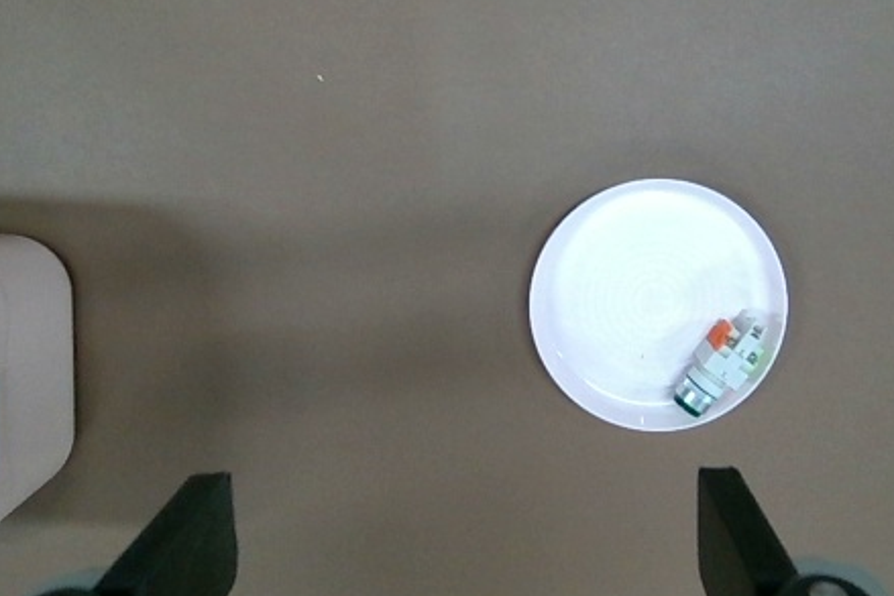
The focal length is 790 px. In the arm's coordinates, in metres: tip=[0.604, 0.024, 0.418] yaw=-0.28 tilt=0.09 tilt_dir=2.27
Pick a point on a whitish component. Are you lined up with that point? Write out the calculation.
Whitish component: at (728, 363)
Going straight down, the gripper lands at: (541, 242)
Offset right in the image ≈ 0.131 m
Offset up in the image ≈ -0.082 m
Image right, in the arm's axes = (cos(yaw), sin(yaw)) = (cos(-0.28), sin(-0.28)) = (0.961, -0.276)
Image up, in the arm's axes = (-sin(yaw), cos(yaw)) = (0.276, 0.961)
Move = offset right × image right + offset up × image up = 0.131 × (0.961, -0.276) + (-0.082) × (0.276, 0.961) = (0.103, -0.115) m
New position = tip + move = (0.604, 0.024) + (0.103, -0.115) = (0.707, -0.091) m
Length of the move = √(0.103² + (-0.115)²) = 0.154 m
Lined up (within 0.02 m)? 0.154 ≥ 0.02, so no
